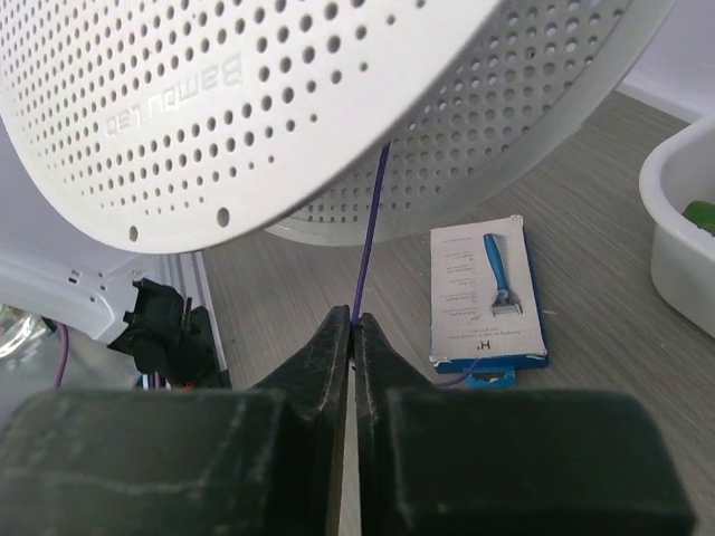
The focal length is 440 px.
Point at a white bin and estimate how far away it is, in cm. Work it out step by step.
Location: (678, 170)
Opposite edges: (677, 134), (677, 309)
Size in the image = 309 - 134 = 175 px
Real size ≈ 16.5 cm
Distance = focal length · real size / size in the image = 440 · 16.5 / 175 = 41.5 cm
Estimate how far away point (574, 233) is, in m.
0.53
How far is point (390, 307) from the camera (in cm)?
55.7
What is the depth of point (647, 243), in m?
0.49
